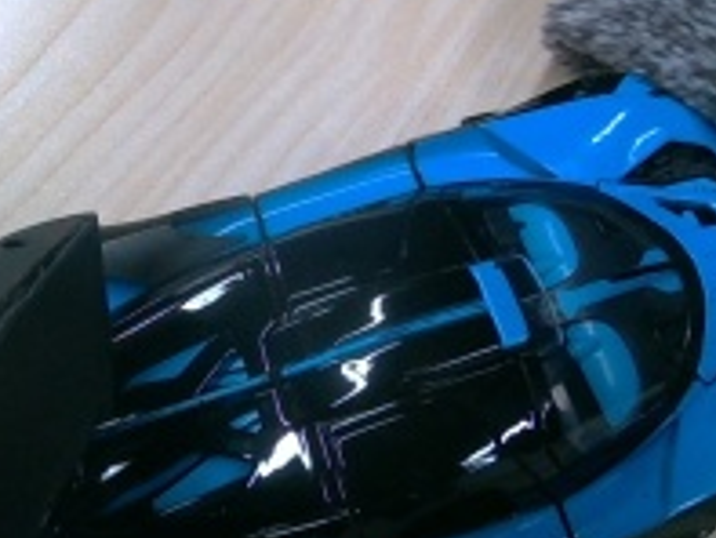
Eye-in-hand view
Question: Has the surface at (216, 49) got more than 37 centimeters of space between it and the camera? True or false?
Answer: False

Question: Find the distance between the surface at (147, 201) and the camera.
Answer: I'd estimate 14.3 centimeters.

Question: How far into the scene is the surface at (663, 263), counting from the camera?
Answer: Depth: 11.2 centimeters.

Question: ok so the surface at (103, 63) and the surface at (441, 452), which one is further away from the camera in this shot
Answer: It's the surface at (103, 63).

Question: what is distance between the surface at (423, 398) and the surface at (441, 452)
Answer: 0.6 centimeters or so.

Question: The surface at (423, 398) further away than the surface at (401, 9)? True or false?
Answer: False

